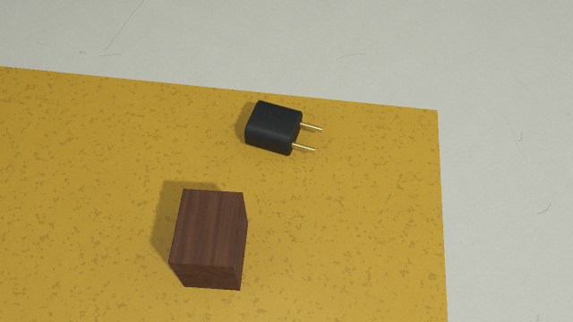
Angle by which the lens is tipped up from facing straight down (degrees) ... 31 deg
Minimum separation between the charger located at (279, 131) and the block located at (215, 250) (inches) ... 2 inches
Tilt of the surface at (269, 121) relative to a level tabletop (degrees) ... 0 deg
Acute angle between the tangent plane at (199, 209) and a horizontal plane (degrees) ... 0 deg
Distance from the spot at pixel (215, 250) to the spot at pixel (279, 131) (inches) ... 4 inches
